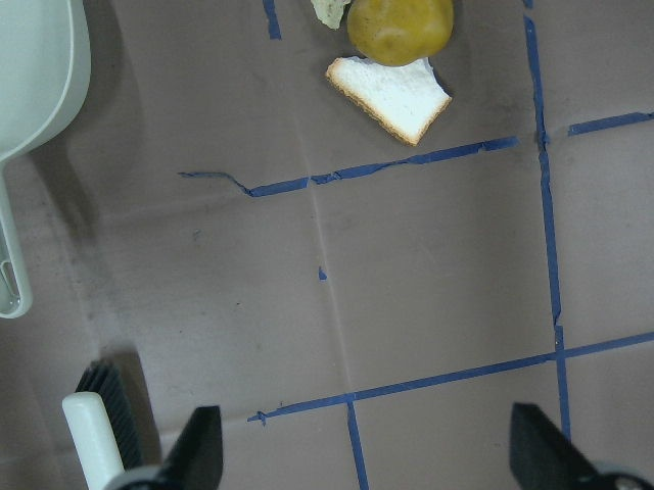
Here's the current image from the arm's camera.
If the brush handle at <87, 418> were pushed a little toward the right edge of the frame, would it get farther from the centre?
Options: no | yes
no
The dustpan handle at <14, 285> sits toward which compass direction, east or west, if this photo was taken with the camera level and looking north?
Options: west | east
west
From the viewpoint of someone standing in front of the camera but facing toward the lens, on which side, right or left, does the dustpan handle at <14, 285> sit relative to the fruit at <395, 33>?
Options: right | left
right
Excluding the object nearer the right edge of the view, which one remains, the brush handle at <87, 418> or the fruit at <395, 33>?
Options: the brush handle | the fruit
the brush handle
